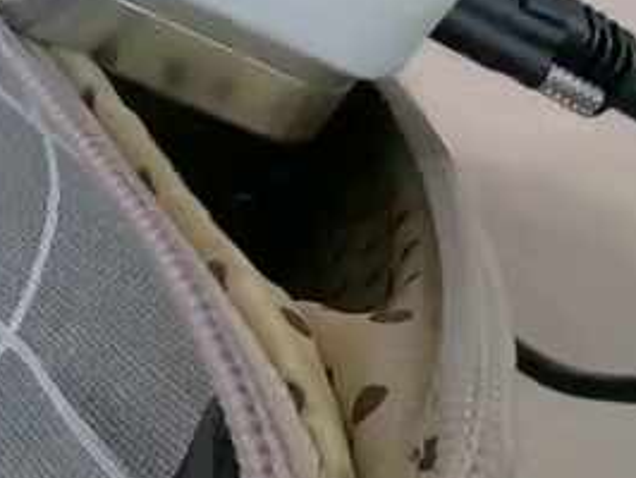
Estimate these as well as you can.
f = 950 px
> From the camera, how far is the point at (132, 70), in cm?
9.8 cm
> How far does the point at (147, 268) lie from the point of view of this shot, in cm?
8.7 cm
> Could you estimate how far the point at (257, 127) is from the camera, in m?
0.101 m
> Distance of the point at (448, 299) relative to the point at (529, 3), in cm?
4.8 cm
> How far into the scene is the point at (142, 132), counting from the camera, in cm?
9.7 cm
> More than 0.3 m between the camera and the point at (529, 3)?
no
